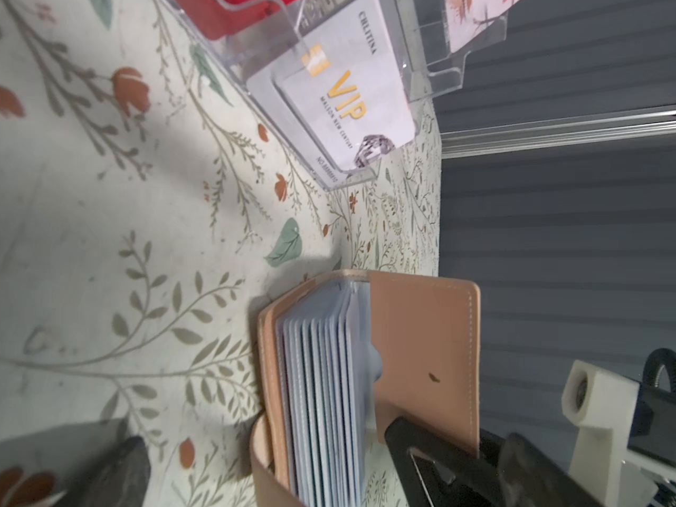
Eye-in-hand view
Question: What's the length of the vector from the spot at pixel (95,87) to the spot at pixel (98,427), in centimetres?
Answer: About 8 centimetres apart.

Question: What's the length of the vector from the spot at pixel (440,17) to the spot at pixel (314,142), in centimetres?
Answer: About 9 centimetres apart.

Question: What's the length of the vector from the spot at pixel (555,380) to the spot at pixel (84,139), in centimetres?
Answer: About 74 centimetres apart.

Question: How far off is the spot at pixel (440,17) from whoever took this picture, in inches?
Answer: 7 inches.

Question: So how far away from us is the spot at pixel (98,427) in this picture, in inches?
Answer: 3 inches or so.

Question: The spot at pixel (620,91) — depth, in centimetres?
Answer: Maybe 63 centimetres.

